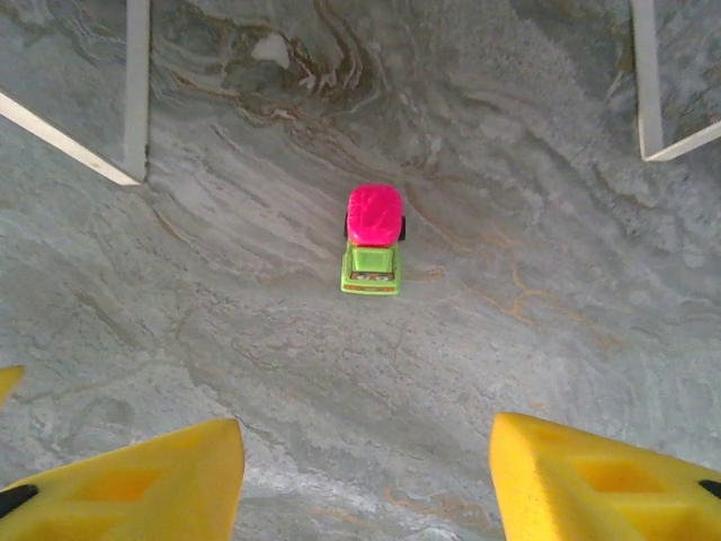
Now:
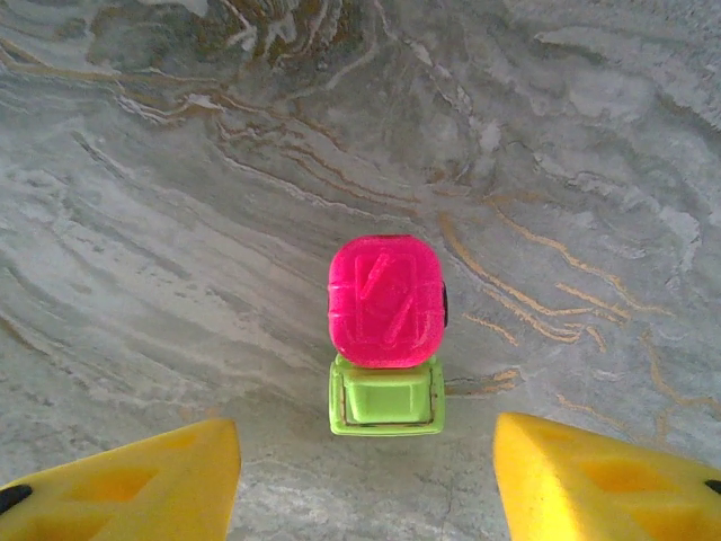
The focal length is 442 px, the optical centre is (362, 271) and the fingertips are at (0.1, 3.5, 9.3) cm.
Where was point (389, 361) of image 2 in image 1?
[374, 240]
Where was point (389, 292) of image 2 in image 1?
[376, 208]
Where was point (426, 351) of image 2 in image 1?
[392, 237]
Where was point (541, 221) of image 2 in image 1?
[460, 191]
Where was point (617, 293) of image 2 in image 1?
[498, 233]
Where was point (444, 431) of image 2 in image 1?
[400, 296]
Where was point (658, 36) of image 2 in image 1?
[528, 100]
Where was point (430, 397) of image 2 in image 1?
[392, 262]
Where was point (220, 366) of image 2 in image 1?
[282, 256]
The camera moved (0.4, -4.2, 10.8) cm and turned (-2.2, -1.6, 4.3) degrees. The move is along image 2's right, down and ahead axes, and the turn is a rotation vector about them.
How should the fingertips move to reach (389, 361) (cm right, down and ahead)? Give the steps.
Match in image 1: (374, 240)
Lens distortion: small
With the camera's turn undone = (374, 240) rotated by (2.2, 1.6, -4.3) degrees = (383, 222)
Shift in y = 222 - 361 = -139 px
Pixels from centre = 222 - 271 = -49 px
Depth = (focal length × move down - pixels from centre × move ahead) / shift = (442 × (-4.2) - (-49) × 10.8) / (-139) = (-1856.4 - (-529.2)) / (-139) = -1327.2 / (-139) = 9.5 cm
Right of the camera = (x - centre x) × depth / focal length = (389 - 362) × 9.5 / 442 = 0.6 cm
Down from the camera = (y - centre y) × depth / focal length = (361 - 271) × 9.5 / 442 = 1.9 cm
Offset = (right, down, depth) - fingertips = (0.6, 1.9, 9.5) - (0.1, 3.5, 9.3) = (0.5, -1.6, 0.2) cm
Between the fingers? maybe
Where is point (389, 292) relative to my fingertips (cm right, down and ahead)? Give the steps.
Match in image 1: (376, 208)
Lens distortion: small
With the camera's turn undone = (376, 208) rotated by (2.2, 1.6, -4.3) degrees = (383, 189)
Shift in y = 189 - 292 = -103 px
Pixels from centre = 189 - 271 = -82 px
Depth = (focal length × move down - pixels from centre × move ahead) / shift = (442 × (-4.2) - (-82) × 10.8) / (-103) = (-1856.4 - (-885.6)) / (-103) = -970.8 / (-103) = 9.4 cm
Right of the camera = (x - centre x) × depth / focal length = (389 - 362) × 9.4 / 442 = 0.6 cm
Down from the camera = (y - centre y) × depth / focal length = (292 - 271) × 9.4 / 442 = 0.4 cm
Offset = (right, down, depth) - fingertips = (0.6, 0.4, 9.4) - (0.1, 3.5, 9.3) = (0.5, -3.1, 0.1) cm
Between the fingers? no
